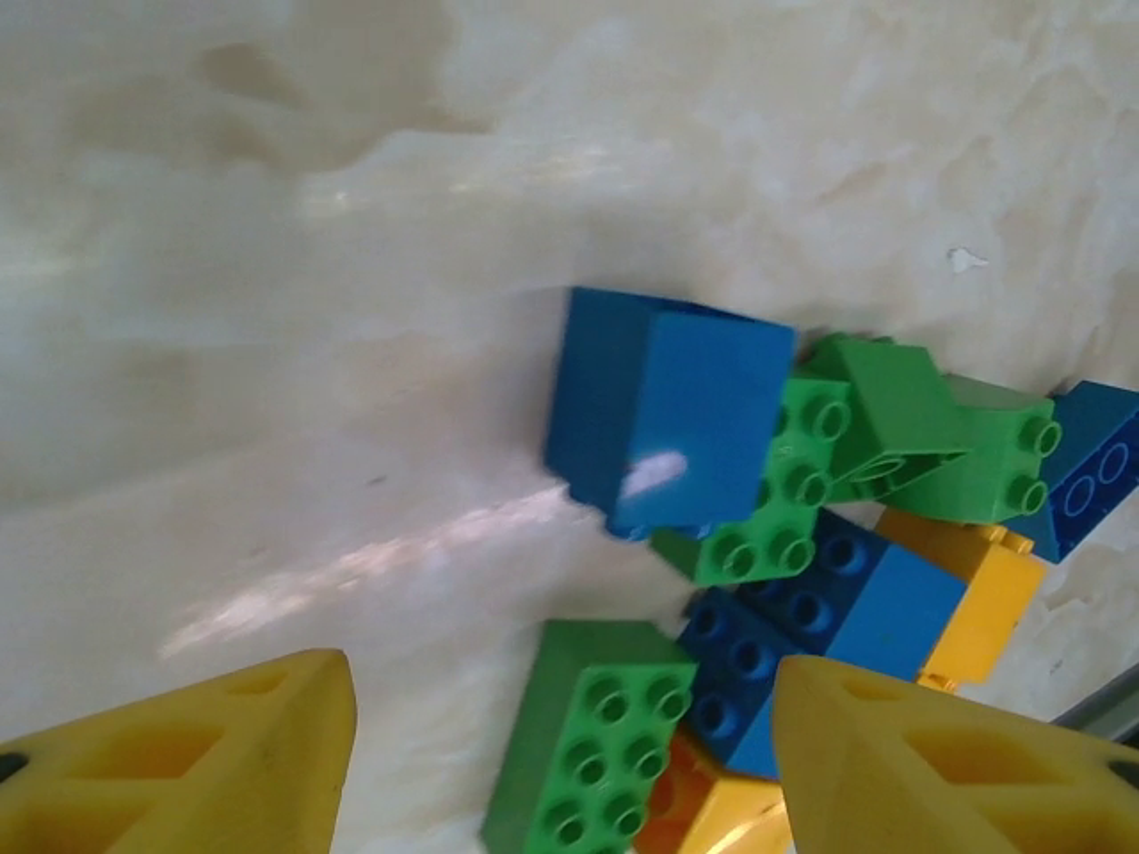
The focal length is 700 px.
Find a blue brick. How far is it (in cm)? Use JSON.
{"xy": [668, 413], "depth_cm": 12.0}
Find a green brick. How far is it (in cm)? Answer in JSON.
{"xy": [597, 748], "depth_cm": 15.3}
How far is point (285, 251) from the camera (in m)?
0.115
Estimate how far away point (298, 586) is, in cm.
13.4
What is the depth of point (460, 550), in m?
0.147
